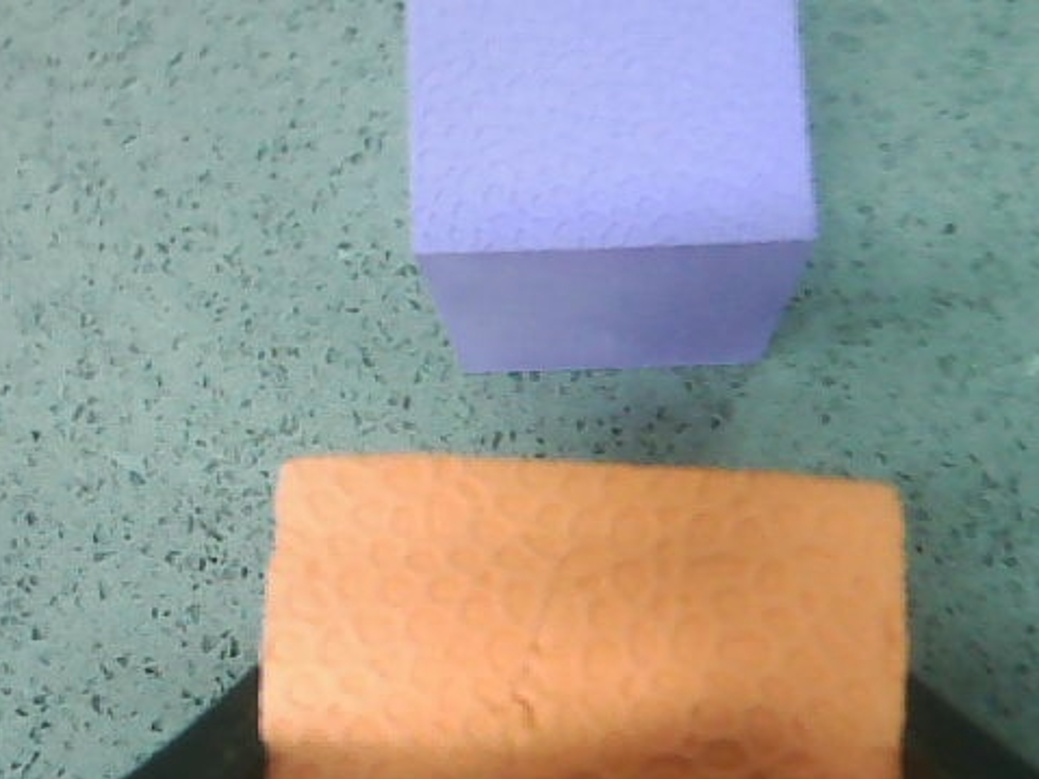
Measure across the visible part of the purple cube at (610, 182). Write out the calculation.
True size: about 5.9 cm
Opposite edges: (411, 187), (810, 177)
Size in pixels = sqrt((810 - 411)^2 + (187 - 177)^2) = 399 px
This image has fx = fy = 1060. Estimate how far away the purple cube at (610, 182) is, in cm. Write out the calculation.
Distance from the camera = focal length * true size / size in pixels = 1060 * 5.9 / 399 = 15.7 cm
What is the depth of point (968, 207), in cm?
22.1
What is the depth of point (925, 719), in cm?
9.6
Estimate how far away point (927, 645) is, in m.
0.20
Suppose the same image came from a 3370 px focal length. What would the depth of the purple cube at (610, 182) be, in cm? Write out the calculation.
Distance from the camera = focal length * true size / size in pixels = 3370 * 5.9 / 399 = 49.8 cm
